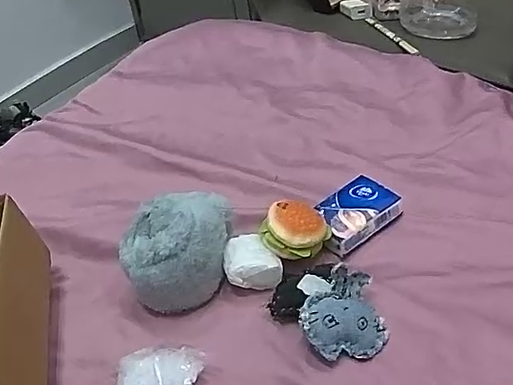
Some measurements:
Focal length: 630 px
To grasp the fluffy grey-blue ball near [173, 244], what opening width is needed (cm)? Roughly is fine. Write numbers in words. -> Eight centimetres
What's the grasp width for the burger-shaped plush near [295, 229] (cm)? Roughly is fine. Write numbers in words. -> Five centimetres
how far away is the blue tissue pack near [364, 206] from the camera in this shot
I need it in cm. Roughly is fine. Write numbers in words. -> Forty-eight centimetres
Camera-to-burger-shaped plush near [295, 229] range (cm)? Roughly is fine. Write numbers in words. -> Forty-six centimetres
